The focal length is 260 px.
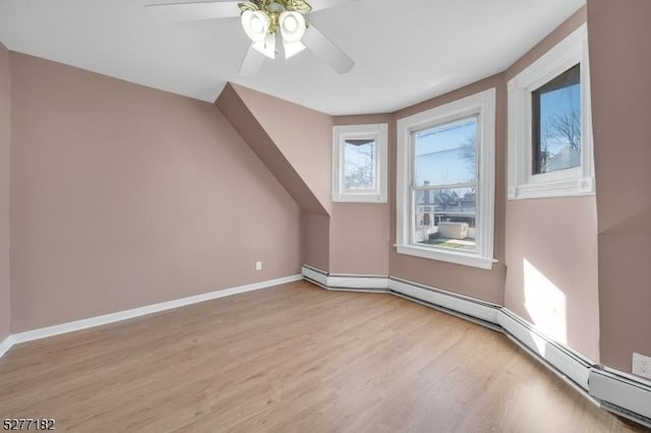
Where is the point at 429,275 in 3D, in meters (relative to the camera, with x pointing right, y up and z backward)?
(1.23, -0.70, -3.05)

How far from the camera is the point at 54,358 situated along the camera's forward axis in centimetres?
198

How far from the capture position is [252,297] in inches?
131

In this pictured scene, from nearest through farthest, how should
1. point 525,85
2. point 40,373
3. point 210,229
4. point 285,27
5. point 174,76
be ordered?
1. point 285,27
2. point 40,373
3. point 525,85
4. point 174,76
5. point 210,229

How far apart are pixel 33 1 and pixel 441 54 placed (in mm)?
2796

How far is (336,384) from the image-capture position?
1.70 metres

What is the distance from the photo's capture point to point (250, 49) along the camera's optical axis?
1631 millimetres

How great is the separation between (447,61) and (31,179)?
3.71m

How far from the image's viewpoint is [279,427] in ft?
4.49

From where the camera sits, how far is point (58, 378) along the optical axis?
175cm

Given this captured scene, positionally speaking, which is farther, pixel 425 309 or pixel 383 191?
pixel 383 191

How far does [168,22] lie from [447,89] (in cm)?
257

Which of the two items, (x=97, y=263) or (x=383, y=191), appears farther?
(x=383, y=191)

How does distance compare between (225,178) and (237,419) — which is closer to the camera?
(237,419)

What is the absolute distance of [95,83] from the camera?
247 cm

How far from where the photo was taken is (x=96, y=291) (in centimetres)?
250

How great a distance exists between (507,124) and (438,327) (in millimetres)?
1989

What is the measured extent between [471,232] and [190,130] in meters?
3.38

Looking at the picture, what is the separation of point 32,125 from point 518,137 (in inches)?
164

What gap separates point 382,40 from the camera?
1923 mm

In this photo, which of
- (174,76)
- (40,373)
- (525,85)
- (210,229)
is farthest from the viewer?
(210,229)

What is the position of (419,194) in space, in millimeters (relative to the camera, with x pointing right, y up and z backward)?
(1198, 278, -3291)

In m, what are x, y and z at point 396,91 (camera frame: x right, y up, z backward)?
(0.77, 1.35, -2.81)
